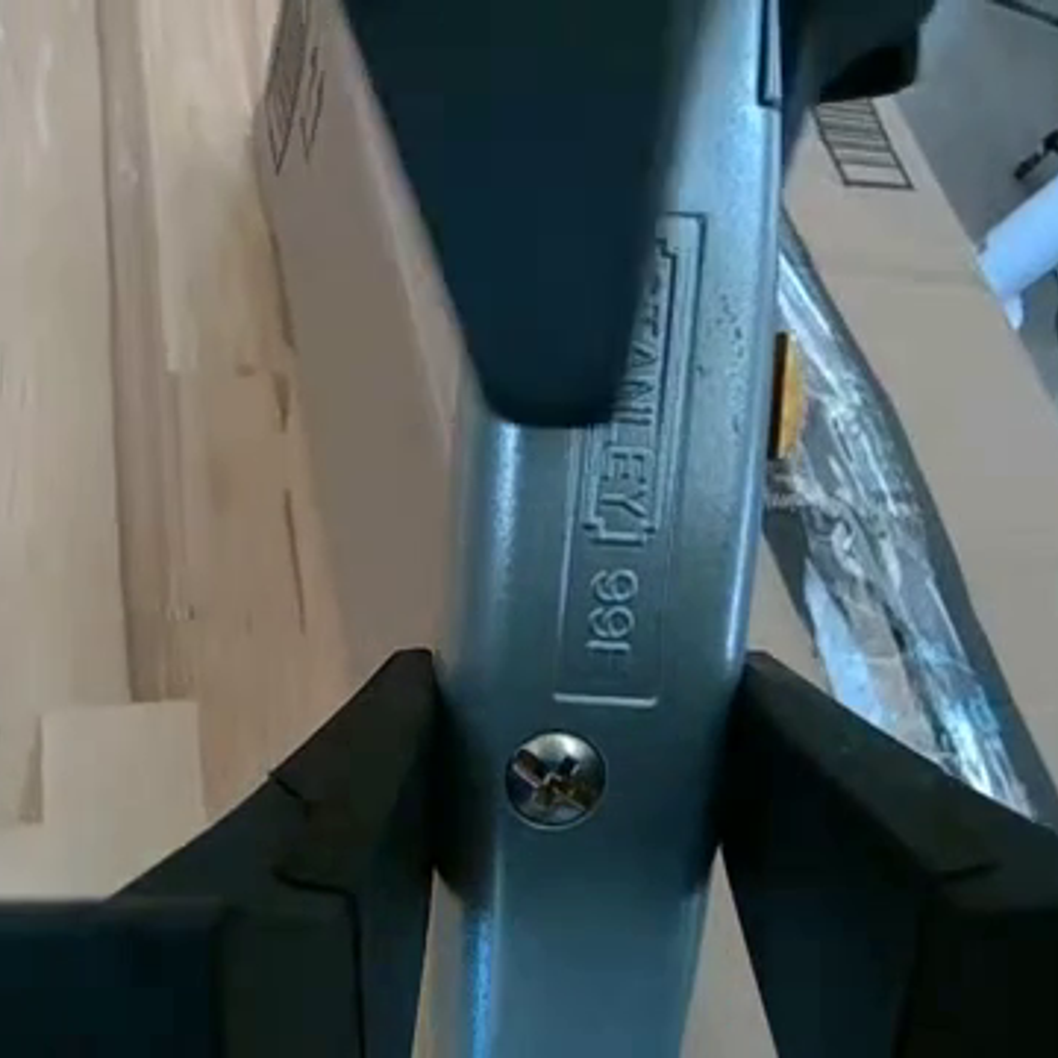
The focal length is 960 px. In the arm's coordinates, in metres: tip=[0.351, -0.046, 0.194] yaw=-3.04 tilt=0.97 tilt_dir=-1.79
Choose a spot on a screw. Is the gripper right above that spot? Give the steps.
Screw: at (553, 777)
Where the gripper would land: (581, 696)
Offset right in the image ≈ -0.008 m
Offset up in the image ≈ -0.013 m
Image right, in the arm's axes = (cos(yaw), sin(yaw)) = (cos(-3.04), sin(-3.04)) = (-0.995, -0.101)
Image up, in the arm's axes = (-sin(yaw), cos(yaw)) = (0.101, -0.995)
Move = offset right × image right + offset up × image up = -0.008 × (-0.995, -0.101) + (-0.013) × (0.101, -0.995) = (0.007, 0.014) m
New position = tip + move = (0.351, -0.046) + (0.007, 0.014) = (0.358, -0.032) m
Distance to move = √(0.007² + 0.014²) = 0.016 m
Lined up (within 0.02 m)? 0.016 < 0.02, so yes
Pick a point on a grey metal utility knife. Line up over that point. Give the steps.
Grey metal utility knife: at (624, 559)
Where the gripper would land: (581, 696)
Offset right in the image ≈ -0.009 m (as if seen from straight overhead; perspective puts the point's pixel right of the landing spot)
Offset up in the image ≈ 0.003 m
Image right, in the arm's axes = (cos(yaw), sin(yaw)) = (cos(-3.04), sin(-3.04)) = (-0.995, -0.101)
Image up, in the arm's axes = (-sin(yaw), cos(yaw)) = (0.101, -0.995)
Move = offset right × image right + offset up × image up = -0.009 × (-0.995, -0.101) + 0.003 × (0.101, -0.995) = (0.009, -0.002) m
New position = tip + move = (0.351, -0.046) + (0.009, -0.002) = (0.360, -0.048) m
Distance to move = √(0.009² + (-0.002)²) = 0.009 m
Lined up before moving (within 0.02 m)? 0.009 < 0.02, so yes
